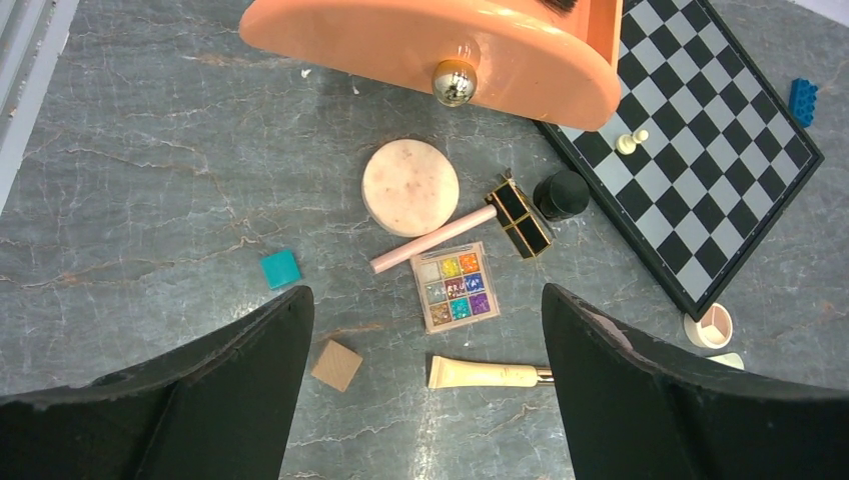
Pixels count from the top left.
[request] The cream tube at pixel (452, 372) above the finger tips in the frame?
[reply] No.
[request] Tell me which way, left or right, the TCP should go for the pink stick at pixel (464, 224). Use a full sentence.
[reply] The lateral correction needed for the pink stick at pixel (464, 224) is to the right.
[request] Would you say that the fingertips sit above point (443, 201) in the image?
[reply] No.
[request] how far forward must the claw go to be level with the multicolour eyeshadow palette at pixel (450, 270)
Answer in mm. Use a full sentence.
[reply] In the gripper's forward direction, the gap from the tips to the multicolour eyeshadow palette at pixel (450, 270) measures 150 millimetres.
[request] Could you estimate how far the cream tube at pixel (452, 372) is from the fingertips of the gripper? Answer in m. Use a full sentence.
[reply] The cream tube at pixel (452, 372) is located 0.24 metres from the end effector's fingertips.
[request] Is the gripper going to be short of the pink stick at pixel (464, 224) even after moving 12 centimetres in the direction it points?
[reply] yes
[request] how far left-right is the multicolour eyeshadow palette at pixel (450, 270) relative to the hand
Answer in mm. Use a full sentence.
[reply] For the fingers to line up with the multicolour eyeshadow palette at pixel (450, 270), the hand should shift 20 millimetres right.
